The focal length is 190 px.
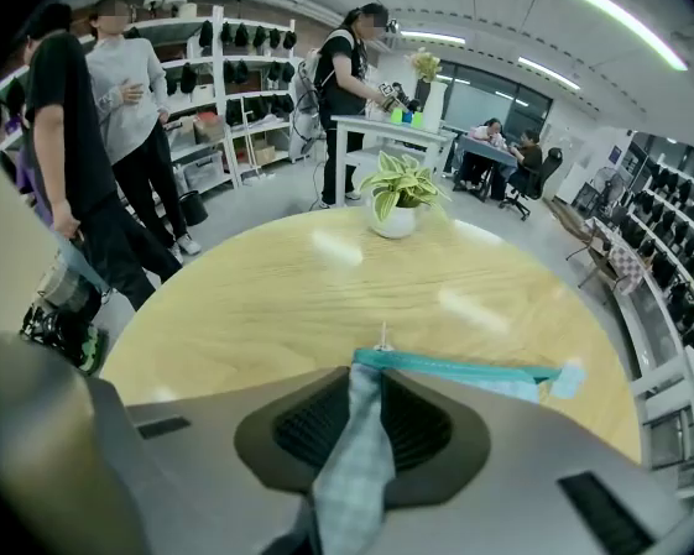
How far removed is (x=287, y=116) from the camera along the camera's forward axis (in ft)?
6.702

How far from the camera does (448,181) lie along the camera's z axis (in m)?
2.501

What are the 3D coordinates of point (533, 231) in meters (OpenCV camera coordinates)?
(2.511, -0.627, 1.795)

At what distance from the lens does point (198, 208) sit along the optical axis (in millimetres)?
1451

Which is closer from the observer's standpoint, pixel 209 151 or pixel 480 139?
pixel 209 151

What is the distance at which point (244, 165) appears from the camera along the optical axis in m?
2.010

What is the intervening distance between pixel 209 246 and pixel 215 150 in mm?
1159

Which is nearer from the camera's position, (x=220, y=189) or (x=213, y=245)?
(x=213, y=245)

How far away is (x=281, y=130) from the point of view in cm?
224.4

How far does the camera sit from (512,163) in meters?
1.477

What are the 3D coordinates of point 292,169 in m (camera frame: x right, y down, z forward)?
(-0.776, -1.487, 2.364)

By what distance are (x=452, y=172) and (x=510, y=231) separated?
1.492 m

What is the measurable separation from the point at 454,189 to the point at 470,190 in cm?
28.5

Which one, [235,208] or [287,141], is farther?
[287,141]

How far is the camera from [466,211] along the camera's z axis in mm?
1882

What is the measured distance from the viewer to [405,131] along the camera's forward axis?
68.1 centimetres

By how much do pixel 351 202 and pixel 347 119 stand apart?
0.971 metres
